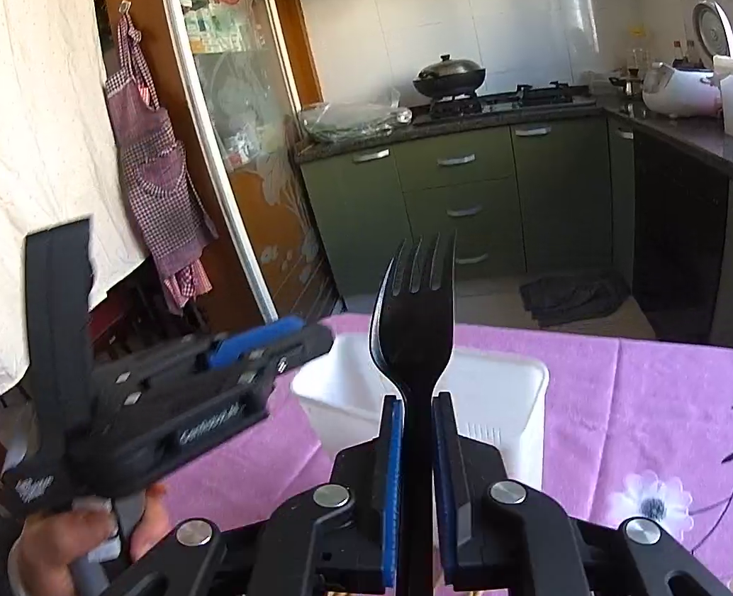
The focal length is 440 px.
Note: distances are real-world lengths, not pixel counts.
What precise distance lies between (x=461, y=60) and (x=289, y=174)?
882 mm

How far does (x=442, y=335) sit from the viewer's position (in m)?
0.118

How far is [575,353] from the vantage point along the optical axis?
43.6 cm

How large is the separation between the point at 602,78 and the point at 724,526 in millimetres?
2080

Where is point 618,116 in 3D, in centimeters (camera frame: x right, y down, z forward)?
(88.7, -66.2, 128.2)

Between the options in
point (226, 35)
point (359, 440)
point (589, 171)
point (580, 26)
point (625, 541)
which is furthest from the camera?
point (580, 26)

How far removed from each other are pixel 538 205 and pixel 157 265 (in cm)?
146.8

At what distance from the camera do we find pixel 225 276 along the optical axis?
1.462 m

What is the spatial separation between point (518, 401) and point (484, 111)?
1.707 m

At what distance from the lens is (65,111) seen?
3.211 ft

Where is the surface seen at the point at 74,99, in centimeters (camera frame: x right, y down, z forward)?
(-90.2, -59.6, 100.8)

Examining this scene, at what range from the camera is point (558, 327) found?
5.286 feet

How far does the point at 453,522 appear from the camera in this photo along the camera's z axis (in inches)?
2.88

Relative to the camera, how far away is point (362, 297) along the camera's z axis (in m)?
2.094

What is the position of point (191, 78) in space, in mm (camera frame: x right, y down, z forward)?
(-528, -639, 1096)

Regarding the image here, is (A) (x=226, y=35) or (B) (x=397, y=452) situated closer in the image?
(B) (x=397, y=452)

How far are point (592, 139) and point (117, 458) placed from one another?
1798mm

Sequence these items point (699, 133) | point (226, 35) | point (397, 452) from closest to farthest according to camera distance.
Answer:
point (397, 452) < point (699, 133) < point (226, 35)

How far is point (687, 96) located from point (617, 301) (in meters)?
0.920

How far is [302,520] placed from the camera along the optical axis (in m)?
0.073

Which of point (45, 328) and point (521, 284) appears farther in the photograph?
point (521, 284)

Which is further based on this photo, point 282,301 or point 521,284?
point 521,284

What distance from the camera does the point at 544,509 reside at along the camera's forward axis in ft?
0.227
